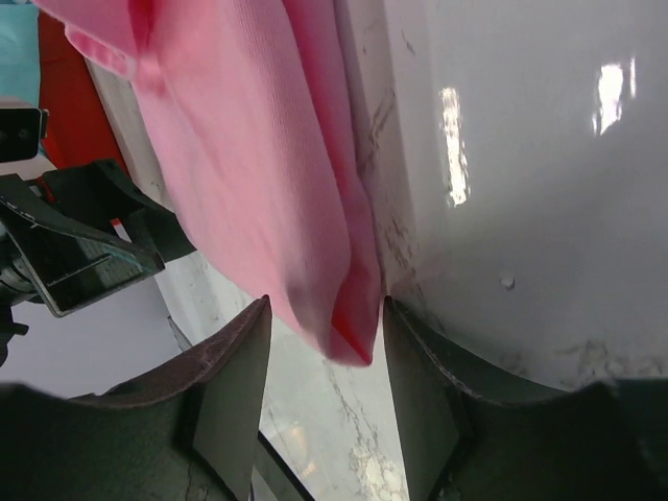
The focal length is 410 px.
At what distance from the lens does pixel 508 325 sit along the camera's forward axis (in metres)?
0.109

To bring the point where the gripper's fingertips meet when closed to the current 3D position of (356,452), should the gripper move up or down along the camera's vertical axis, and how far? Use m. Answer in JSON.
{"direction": "down", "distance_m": 0.100}

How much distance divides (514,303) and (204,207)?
147 mm

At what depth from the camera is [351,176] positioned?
129mm

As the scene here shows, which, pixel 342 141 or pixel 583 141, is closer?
pixel 583 141

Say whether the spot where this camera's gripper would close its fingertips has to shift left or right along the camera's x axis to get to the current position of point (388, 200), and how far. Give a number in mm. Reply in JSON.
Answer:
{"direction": "right", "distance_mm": 20}

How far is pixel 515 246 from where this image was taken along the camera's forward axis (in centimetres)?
9.8

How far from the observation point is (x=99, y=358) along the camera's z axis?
2.689ft

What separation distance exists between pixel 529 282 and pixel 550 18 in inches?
2.22

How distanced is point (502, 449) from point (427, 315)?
0.084 metres

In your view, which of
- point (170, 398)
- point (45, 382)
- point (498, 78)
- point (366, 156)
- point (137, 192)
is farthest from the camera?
point (45, 382)

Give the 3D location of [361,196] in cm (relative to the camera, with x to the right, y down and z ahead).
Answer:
(1.0, -1.8, 13.3)

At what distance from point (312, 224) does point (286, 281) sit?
0.029 meters

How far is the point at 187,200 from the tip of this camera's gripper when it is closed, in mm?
118

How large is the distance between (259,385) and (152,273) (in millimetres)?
179

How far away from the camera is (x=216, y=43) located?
0.125 m

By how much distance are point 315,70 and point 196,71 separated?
0.188ft

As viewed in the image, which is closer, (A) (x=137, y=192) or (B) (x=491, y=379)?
(B) (x=491, y=379)

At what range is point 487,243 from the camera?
0.104m

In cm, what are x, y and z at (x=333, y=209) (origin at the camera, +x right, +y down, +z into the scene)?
(0.0, -1.2, 12.0)

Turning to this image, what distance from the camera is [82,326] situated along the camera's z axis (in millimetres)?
787

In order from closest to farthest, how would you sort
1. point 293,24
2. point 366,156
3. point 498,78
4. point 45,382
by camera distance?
point 498,78 < point 293,24 < point 366,156 < point 45,382

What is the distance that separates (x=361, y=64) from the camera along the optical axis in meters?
0.116

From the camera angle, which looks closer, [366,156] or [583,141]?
[583,141]

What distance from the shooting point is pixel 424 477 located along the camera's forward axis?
8.7 cm

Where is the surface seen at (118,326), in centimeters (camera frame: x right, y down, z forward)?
(-43.7, 15.3, 82.8)

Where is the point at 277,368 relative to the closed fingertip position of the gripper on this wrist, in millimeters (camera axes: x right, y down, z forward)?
(-41, 71, 169)
